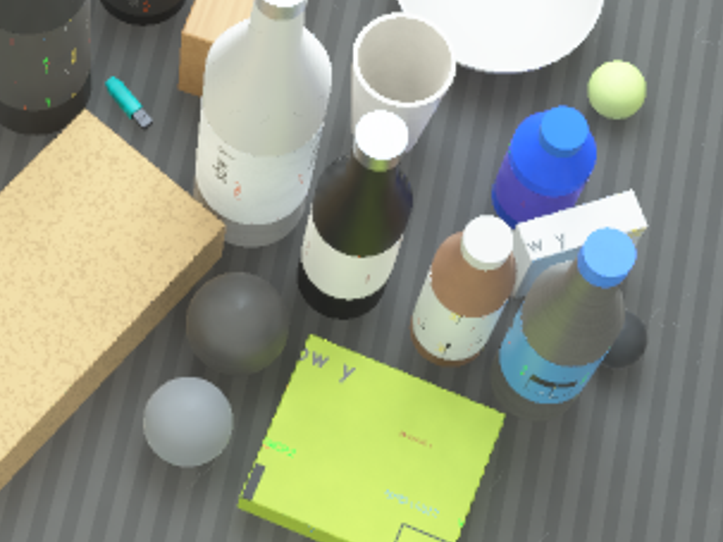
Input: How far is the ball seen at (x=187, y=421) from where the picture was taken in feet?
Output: 4.4
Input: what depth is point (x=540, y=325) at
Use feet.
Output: 4.3
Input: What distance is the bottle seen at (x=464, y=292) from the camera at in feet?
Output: 4.3
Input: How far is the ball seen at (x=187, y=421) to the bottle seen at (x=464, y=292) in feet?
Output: 0.6
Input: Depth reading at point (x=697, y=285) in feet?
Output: 4.8
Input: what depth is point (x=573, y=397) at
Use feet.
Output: 4.6
